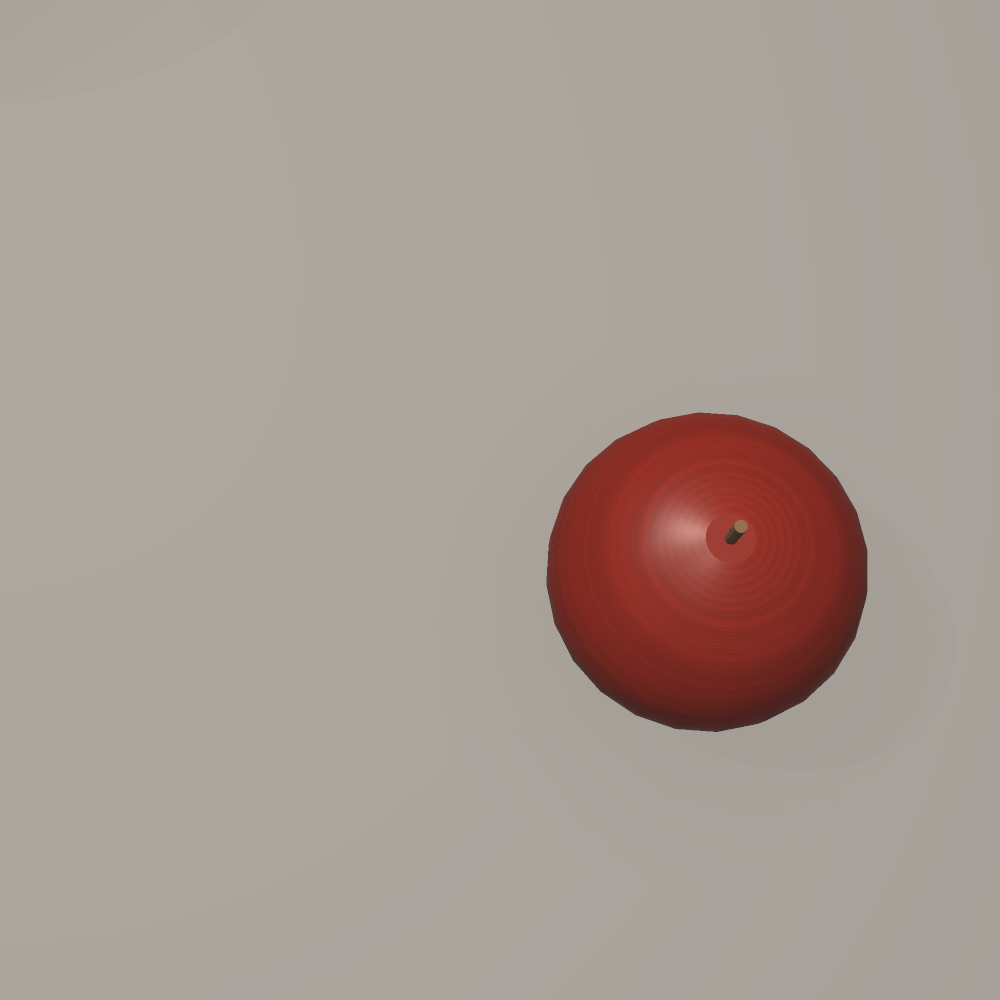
the surface at (681, 431) distance from lens:
26.4 cm.
the surface at (569, 295) observed depth:
33.0 cm.
true distance the surface at (897, 653) to the surface at (905, 562):
2.3 cm.
